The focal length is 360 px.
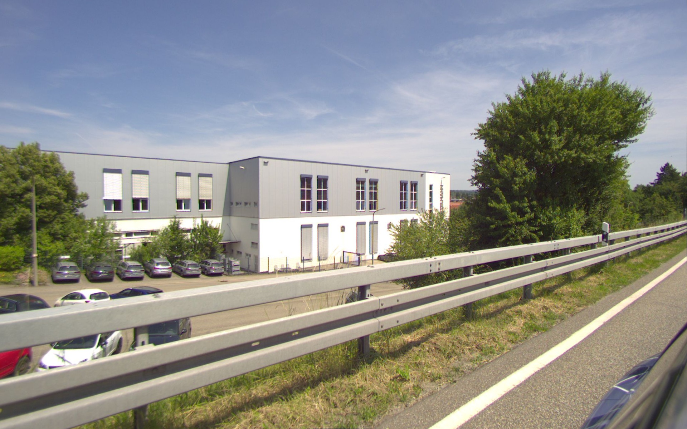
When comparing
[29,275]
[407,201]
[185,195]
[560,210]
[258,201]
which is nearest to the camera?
[560,210]

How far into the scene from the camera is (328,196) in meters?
54.3

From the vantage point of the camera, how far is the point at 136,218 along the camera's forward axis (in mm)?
46542

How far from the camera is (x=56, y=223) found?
34426mm

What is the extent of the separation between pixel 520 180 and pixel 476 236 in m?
3.69

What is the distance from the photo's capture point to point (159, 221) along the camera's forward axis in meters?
48.2

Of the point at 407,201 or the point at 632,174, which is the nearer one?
the point at 632,174

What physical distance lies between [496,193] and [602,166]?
6.20 m

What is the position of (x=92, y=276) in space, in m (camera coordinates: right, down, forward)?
(-21.13, 5.44, 30.50)

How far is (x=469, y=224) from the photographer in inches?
758

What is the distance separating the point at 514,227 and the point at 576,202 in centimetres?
505

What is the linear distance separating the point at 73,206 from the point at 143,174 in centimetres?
1052

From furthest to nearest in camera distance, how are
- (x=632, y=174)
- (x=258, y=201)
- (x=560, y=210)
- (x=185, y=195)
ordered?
(x=185, y=195)
(x=258, y=201)
(x=632, y=174)
(x=560, y=210)

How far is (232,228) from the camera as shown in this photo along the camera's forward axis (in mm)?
53948

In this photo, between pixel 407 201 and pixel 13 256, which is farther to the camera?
pixel 407 201

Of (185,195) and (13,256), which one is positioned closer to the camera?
(13,256)

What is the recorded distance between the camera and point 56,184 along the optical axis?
3606 centimetres

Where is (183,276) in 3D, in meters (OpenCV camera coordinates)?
(-15.84, 6.44, 36.12)

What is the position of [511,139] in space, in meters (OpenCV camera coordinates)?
(9.70, -3.80, 19.93)

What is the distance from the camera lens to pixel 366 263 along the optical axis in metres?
55.8

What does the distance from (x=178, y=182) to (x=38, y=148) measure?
1608 cm

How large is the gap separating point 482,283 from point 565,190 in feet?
22.7

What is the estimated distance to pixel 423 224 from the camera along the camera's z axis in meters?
21.0
